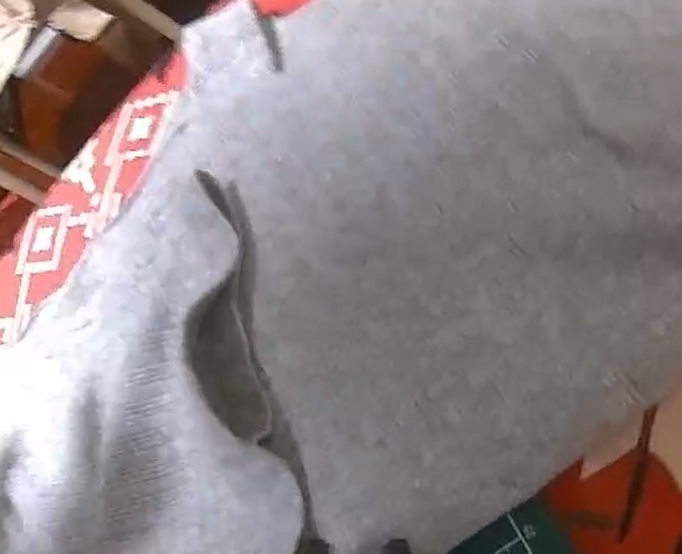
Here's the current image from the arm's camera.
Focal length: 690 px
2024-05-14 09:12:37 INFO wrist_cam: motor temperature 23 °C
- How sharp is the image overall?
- Soft and slightly blurry
- What distance is the spot at (514, 180) from the camera at, in inches? Round it. Write numbers in words.
- eight inches
- what is distance of pixel (658, 288) to the camera
Give it in inches. Round it. Write numbers in words.
- six inches
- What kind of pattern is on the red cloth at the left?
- White geometric shapes
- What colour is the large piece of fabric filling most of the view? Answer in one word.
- Grey
- Camera-wise, pixel (250, 116) or pixel (434, 221), which is closer?
- pixel (434, 221)
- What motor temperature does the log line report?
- The log line reports a motor temperature of 23 °C.
